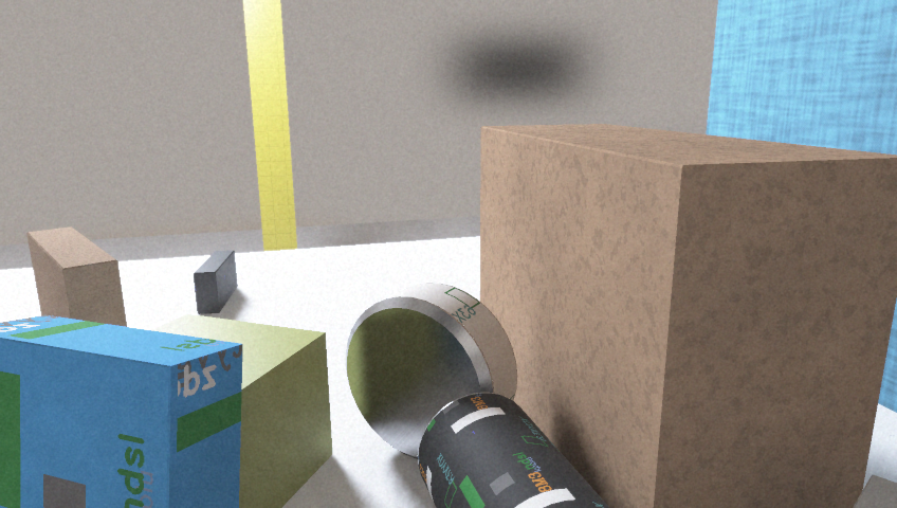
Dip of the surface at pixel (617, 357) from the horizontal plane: 90 degrees
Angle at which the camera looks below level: 14 degrees
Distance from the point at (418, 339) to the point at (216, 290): 292 mm
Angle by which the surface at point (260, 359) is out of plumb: 90 degrees
